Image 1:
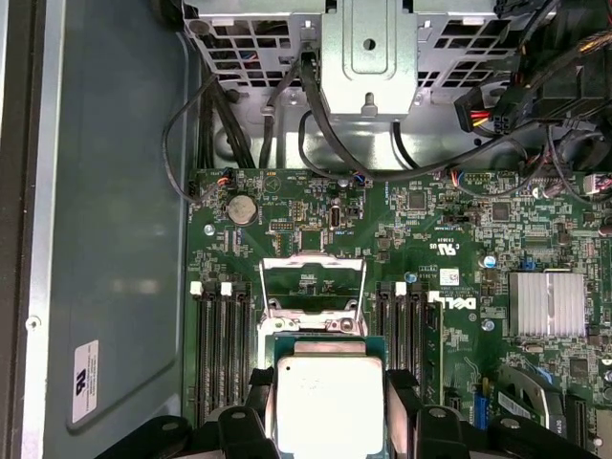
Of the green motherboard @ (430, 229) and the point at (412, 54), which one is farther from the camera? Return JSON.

{"result": "green motherboard @ (430, 229)"}

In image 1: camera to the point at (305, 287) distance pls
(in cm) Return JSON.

{"result_cm": 26.5}

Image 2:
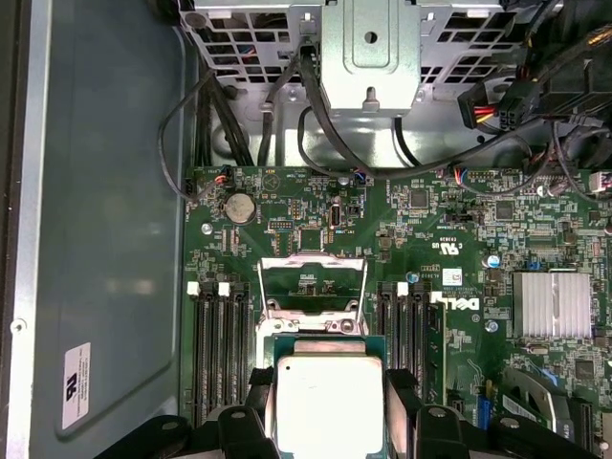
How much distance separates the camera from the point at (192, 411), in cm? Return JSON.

{"result_cm": 25.5}

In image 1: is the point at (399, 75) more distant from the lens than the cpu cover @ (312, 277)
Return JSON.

{"result": false}

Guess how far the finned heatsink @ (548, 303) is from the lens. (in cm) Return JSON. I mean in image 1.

{"result_cm": 24.6}

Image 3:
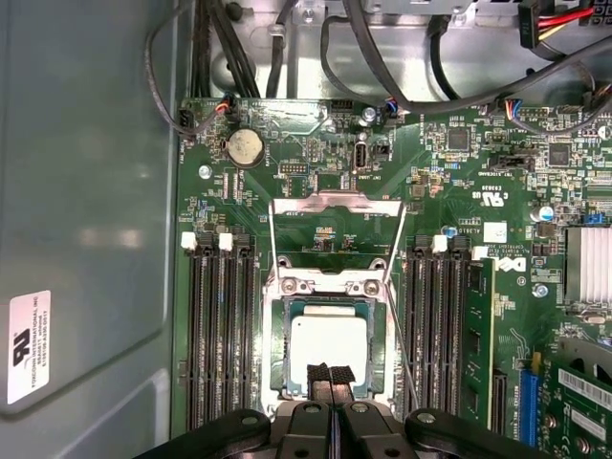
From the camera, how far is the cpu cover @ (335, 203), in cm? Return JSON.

{"result_cm": 21.7}

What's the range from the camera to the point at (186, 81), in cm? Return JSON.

{"result_cm": 23.1}

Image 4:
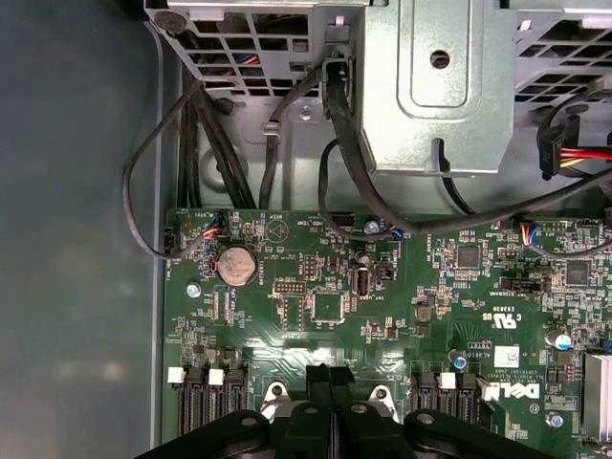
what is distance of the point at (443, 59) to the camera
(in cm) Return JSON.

{"result_cm": 11.9}

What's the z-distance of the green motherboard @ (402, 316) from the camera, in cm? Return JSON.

{"result_cm": 20.1}

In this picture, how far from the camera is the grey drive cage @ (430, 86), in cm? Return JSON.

{"result_cm": 11.9}

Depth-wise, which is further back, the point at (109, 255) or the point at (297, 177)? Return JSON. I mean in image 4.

{"result": "point at (297, 177)"}

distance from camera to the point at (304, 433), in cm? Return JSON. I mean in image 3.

{"result_cm": 9.3}

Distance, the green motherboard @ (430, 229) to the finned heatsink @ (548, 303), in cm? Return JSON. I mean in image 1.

{"result_cm": 8.9}

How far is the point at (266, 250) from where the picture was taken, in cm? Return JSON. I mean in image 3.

{"result_cm": 21.9}

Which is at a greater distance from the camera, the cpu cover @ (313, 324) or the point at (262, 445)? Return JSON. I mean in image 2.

{"result": "cpu cover @ (313, 324)"}

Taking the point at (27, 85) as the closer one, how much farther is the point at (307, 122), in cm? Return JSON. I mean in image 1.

{"result_cm": 16.2}

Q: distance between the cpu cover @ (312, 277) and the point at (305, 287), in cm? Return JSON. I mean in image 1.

{"result_cm": 0.8}

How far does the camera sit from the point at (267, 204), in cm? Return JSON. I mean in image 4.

{"result_cm": 21.6}

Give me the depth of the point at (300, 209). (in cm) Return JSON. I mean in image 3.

{"result_cm": 21.6}

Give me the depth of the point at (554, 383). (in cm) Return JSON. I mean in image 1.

{"result_cm": 25.6}

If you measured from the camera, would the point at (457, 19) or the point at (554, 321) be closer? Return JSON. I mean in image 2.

{"result": "point at (457, 19)"}

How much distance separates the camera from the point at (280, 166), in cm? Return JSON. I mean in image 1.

{"result_cm": 28.4}

